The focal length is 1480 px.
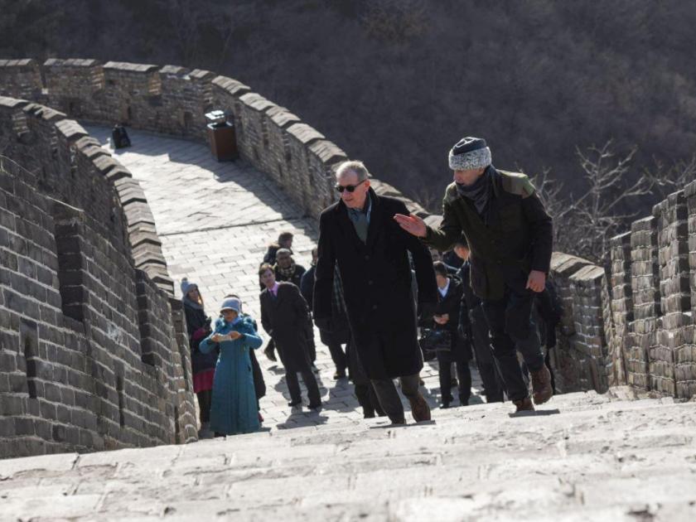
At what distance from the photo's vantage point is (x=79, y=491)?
15.0 ft

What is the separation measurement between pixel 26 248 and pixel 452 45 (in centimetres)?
4716

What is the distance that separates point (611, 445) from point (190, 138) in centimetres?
1921

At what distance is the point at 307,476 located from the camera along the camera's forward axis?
14.9ft

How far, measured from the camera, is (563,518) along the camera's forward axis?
3427 mm

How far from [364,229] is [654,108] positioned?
1805 inches

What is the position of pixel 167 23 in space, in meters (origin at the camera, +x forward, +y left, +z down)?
(52.26, 6.35, -8.37)

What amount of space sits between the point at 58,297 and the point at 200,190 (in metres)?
12.5

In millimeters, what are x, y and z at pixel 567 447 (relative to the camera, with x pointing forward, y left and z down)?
(4689, -695, 588)

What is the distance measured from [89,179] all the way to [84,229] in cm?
1159

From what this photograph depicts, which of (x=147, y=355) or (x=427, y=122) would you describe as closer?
(x=147, y=355)

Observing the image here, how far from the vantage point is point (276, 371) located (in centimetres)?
1291

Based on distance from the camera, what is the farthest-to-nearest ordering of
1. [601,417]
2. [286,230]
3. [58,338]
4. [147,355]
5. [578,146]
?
[578,146] → [286,230] → [147,355] → [58,338] → [601,417]

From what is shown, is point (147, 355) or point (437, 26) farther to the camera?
point (437, 26)

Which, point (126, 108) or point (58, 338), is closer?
point (58, 338)

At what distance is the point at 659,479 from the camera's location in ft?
12.5

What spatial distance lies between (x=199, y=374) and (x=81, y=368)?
4.09 m

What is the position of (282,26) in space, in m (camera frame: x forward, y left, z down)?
(53.02, 2.35, -8.40)

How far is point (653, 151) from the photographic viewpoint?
49404 millimetres

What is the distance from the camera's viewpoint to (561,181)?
47175 millimetres

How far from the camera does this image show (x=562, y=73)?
2062 inches

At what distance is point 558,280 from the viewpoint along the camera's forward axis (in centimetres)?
1147

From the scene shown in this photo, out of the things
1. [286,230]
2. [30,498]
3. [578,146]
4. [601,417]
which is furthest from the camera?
[578,146]
